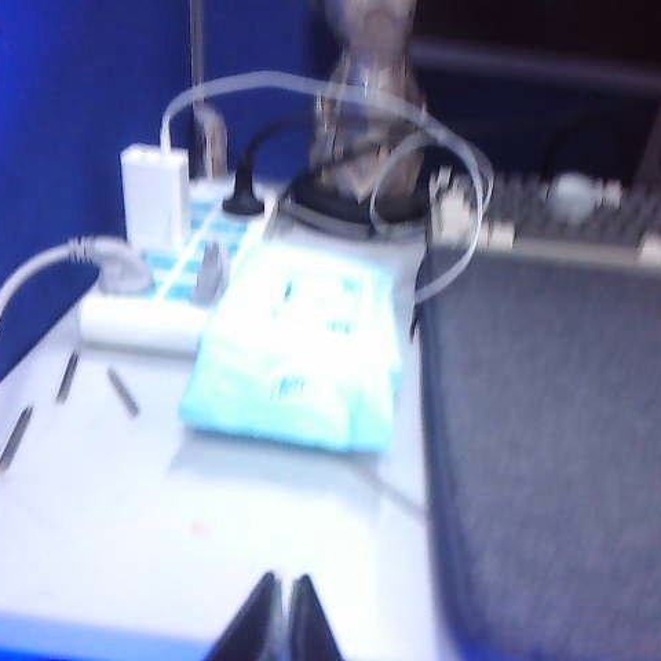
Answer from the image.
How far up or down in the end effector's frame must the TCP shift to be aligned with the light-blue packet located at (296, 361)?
The gripper should go 101 mm down.
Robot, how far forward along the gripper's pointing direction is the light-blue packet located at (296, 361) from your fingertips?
About 227 mm along the axis.
